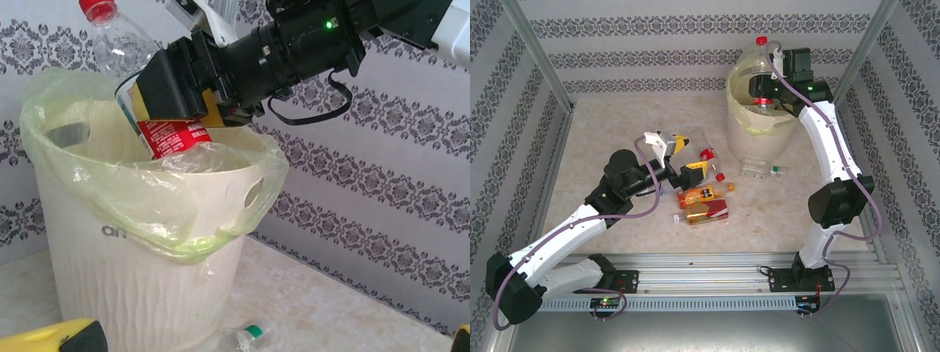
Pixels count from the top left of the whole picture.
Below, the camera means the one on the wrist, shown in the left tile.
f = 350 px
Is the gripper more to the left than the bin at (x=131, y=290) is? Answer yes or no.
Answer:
No.
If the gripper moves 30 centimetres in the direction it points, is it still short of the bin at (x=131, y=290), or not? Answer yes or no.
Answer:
No.
